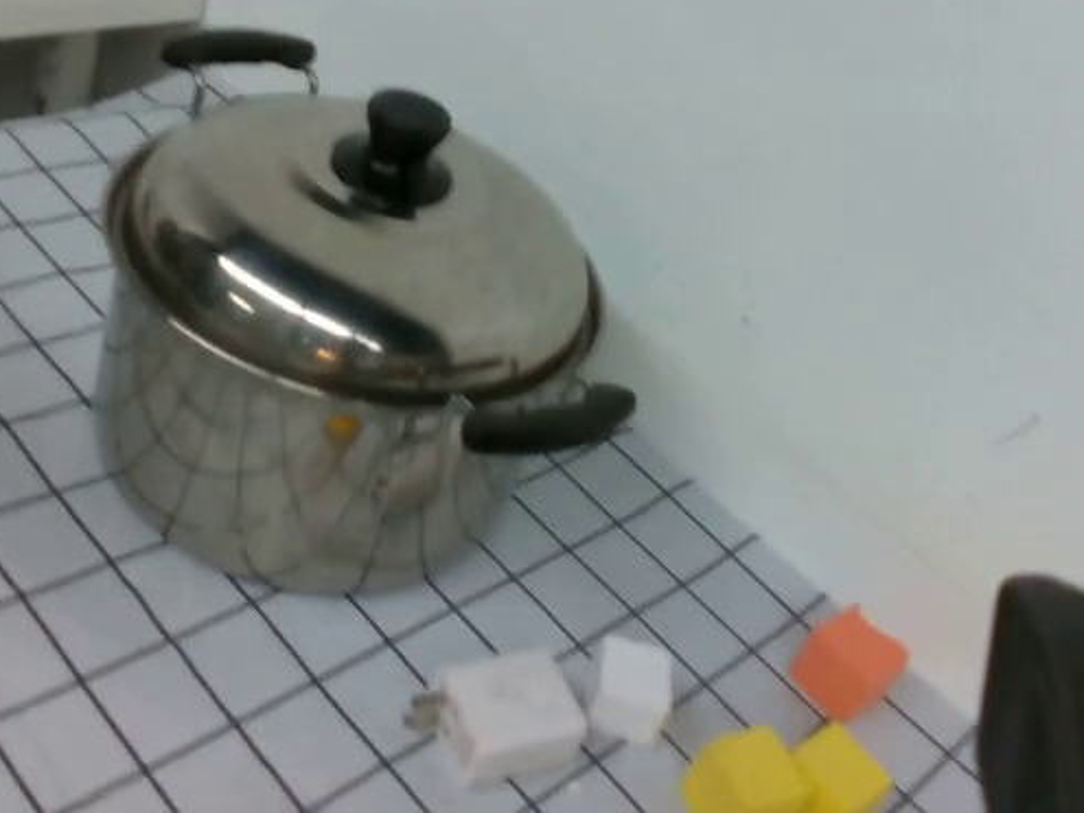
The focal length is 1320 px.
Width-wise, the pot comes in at 21 cm.
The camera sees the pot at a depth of 55 cm.
